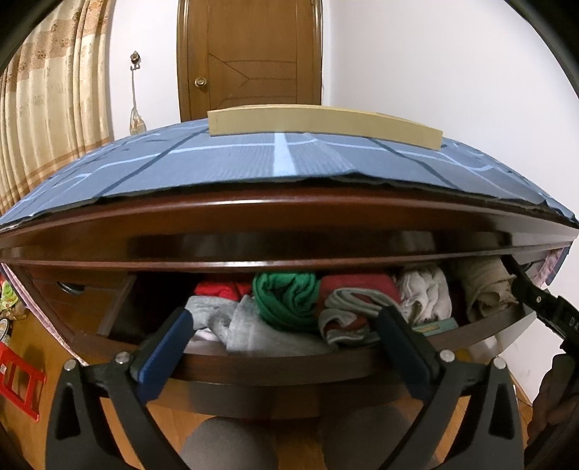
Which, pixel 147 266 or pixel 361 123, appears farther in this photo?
pixel 361 123

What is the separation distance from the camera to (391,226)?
105 mm

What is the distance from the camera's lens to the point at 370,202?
0.096 metres

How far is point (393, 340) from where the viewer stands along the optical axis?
3.31 inches

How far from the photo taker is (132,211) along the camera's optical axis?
3.62 inches

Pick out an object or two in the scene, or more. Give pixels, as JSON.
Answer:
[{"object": "green roll", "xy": [285, 296]}]

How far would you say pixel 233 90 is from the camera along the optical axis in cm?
101.4

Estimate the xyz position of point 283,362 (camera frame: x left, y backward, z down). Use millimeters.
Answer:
(0, -95, 54)

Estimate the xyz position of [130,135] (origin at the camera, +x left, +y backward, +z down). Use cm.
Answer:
(86.2, -90.5, -63.2)

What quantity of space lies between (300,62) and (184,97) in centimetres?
73.3

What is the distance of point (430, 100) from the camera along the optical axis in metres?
0.605

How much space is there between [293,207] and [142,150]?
0.220 m

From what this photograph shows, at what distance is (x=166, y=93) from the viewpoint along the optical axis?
0.872m

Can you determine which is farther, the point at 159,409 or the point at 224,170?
the point at 159,409

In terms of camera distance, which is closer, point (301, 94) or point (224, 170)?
point (224, 170)

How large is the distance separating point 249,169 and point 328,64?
154.1 centimetres

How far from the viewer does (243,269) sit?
0.131 metres

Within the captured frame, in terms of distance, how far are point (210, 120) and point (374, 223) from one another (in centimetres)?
21.5
